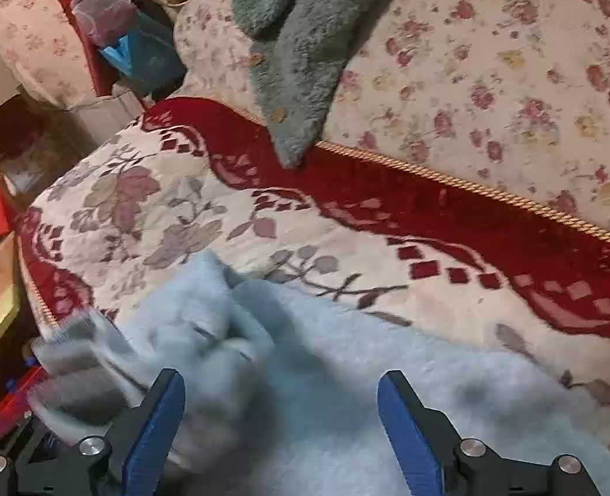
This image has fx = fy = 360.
Input: distance from camera to point (x=514, y=20)? Measure in cm.
Output: 27.0
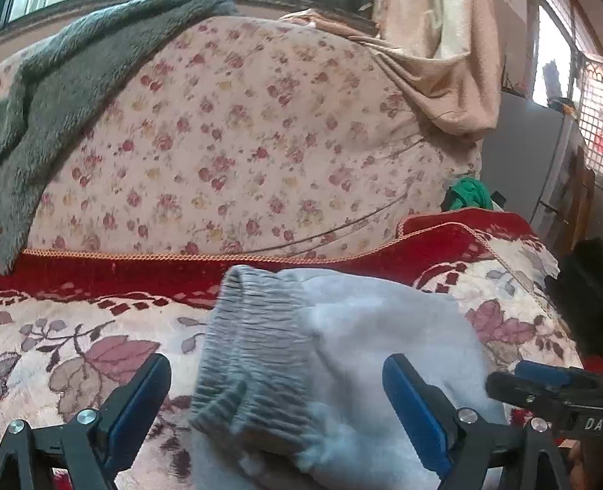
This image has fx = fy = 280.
Input: distance from camera to point (x=126, y=79)? Measure in cm.
Output: 39.8
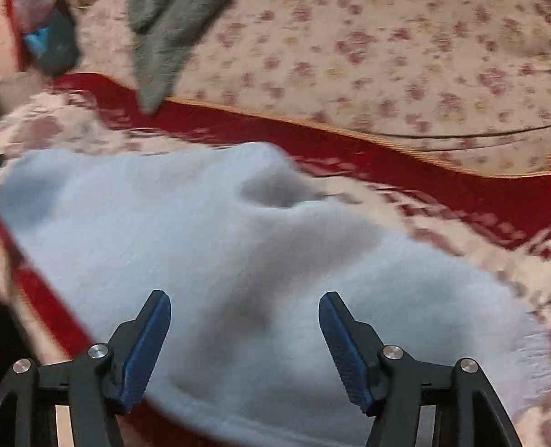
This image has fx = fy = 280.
Input: distance from camera to point (x=128, y=8)? Measure in cm.
Output: 46.7
